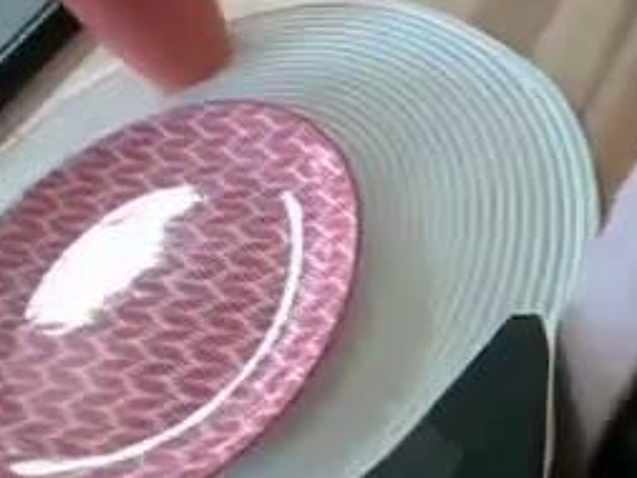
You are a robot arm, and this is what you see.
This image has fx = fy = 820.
What's the distance to the spot at (527, 124) from the camera position? I'd say 36.5 centimeters.
How far is the spot at (446, 345) from me, looking through this camera? It's about 31.4 centimeters away.
What's the range from the camera to the spot at (331, 64)? Roughly 45.2 centimeters.
Distance of the spot at (217, 318) from the lens? Estimated at 36.2 centimeters.
